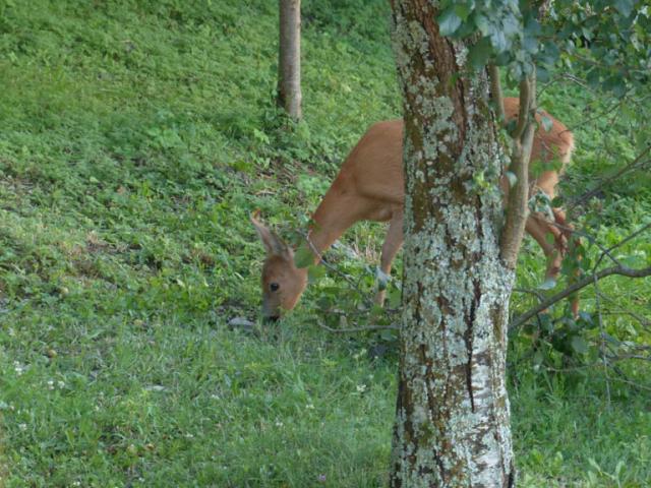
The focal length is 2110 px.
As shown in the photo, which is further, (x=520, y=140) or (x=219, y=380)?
(x=219, y=380)

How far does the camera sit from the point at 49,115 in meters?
20.0

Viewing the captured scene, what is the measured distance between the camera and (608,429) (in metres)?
11.3

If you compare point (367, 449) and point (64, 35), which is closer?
point (367, 449)

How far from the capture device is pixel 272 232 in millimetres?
16406

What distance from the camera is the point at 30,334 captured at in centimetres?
1294

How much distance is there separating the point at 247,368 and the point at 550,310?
2881mm

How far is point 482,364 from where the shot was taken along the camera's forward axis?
838 centimetres

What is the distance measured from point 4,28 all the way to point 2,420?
496 inches

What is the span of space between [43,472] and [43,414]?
79cm

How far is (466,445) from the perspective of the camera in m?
8.42

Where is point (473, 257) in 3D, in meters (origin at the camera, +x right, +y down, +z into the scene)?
(0.58, 0.05, 8.29)

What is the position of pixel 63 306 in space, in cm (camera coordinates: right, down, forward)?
(-173, 41, 1398)

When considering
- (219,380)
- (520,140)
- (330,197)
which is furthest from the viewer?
(330,197)

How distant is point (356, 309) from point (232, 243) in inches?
149

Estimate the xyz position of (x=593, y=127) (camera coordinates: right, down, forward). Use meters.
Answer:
(3.12, -1.35, 24.58)

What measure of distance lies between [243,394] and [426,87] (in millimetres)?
3930

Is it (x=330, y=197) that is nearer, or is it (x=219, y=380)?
(x=219, y=380)

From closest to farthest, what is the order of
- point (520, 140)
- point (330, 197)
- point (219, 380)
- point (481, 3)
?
point (481, 3) < point (520, 140) < point (219, 380) < point (330, 197)

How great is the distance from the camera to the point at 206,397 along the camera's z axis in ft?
38.3

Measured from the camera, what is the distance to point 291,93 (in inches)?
865

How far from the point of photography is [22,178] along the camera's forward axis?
59.1 ft

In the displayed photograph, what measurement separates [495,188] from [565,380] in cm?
456
